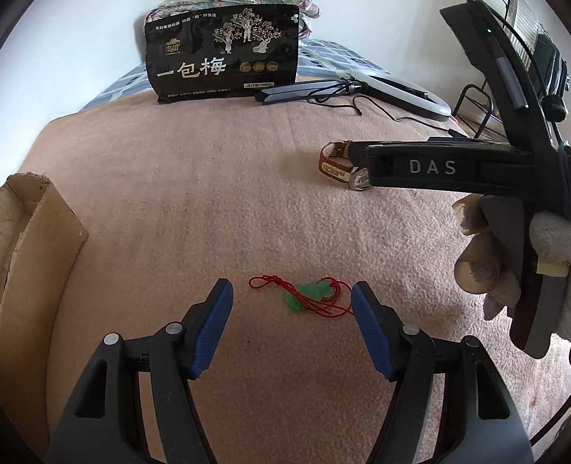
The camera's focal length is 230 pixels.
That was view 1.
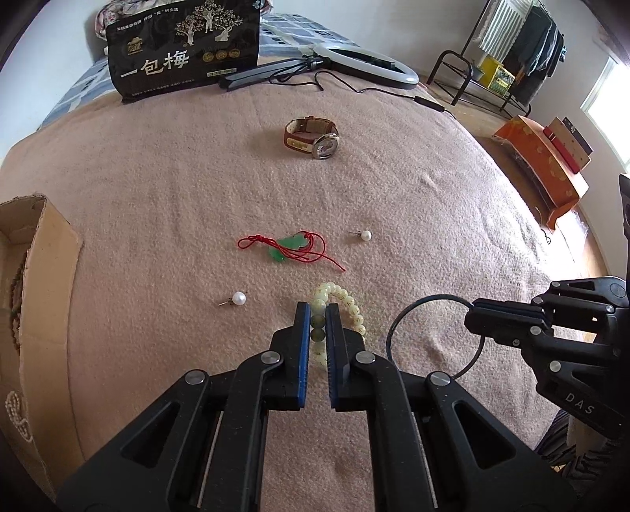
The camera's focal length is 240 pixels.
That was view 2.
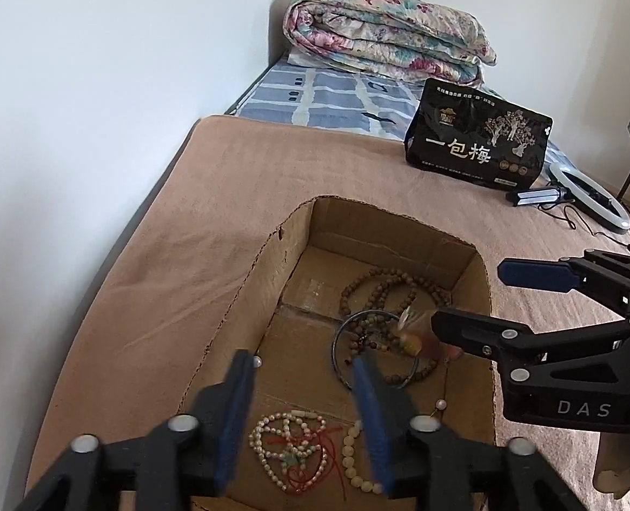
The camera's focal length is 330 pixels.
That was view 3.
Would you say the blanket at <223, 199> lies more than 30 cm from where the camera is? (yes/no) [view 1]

no

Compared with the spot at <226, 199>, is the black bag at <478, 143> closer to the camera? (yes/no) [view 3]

no

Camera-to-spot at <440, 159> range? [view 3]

49.0 cm

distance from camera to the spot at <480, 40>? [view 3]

84.9 cm

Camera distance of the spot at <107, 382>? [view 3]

20.7 cm

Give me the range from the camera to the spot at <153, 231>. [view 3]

33.0 cm

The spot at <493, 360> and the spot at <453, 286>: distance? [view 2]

8.8 cm

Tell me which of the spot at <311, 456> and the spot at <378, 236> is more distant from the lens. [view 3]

the spot at <378, 236>

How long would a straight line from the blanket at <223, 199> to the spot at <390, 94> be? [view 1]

37.3 cm

